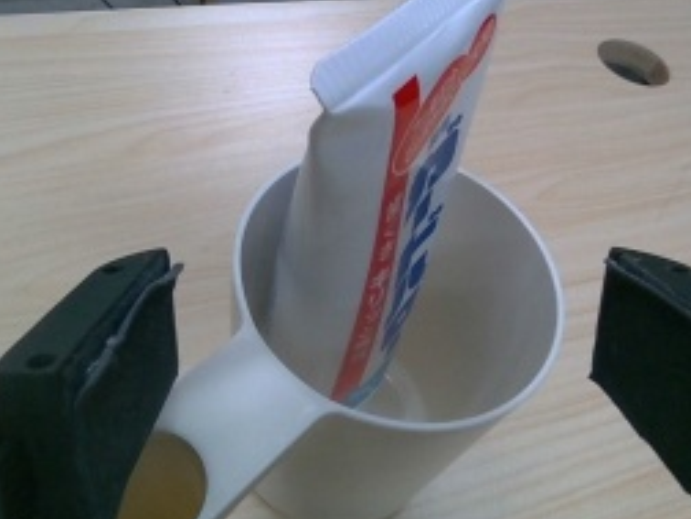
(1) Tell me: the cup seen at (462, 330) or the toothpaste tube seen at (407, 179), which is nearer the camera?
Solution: The toothpaste tube
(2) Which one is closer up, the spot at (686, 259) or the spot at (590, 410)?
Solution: The spot at (590, 410)
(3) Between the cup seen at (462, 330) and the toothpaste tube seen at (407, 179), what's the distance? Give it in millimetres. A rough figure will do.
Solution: 86 mm
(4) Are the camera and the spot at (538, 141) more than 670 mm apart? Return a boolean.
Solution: False
